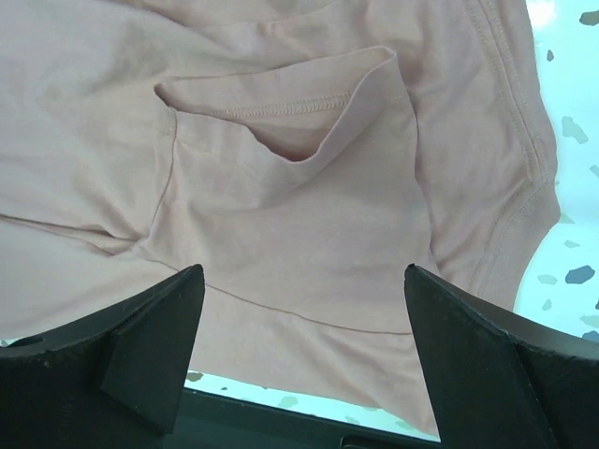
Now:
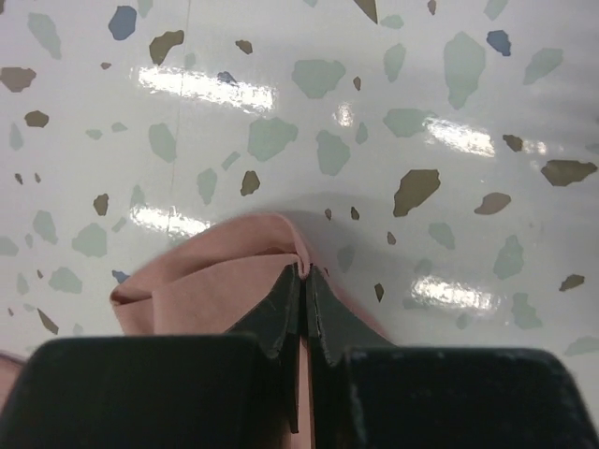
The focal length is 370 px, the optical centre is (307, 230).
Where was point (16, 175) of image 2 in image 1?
out of view
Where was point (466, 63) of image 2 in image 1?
out of view
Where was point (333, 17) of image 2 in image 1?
out of view
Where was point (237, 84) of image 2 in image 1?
out of view
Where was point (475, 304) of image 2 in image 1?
out of view
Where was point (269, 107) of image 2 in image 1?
out of view
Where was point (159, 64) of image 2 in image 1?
out of view
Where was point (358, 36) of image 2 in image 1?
out of view
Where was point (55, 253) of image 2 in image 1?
out of view
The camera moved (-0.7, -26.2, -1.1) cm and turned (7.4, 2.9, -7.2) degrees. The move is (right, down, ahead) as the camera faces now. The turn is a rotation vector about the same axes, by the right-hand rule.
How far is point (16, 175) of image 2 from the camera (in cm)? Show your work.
In image 1: out of view, so can't triangulate
Depth by eye ~ 19.3 cm
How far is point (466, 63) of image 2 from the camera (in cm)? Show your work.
In image 1: out of view, so can't triangulate
Depth by eye ~ 14.1 cm
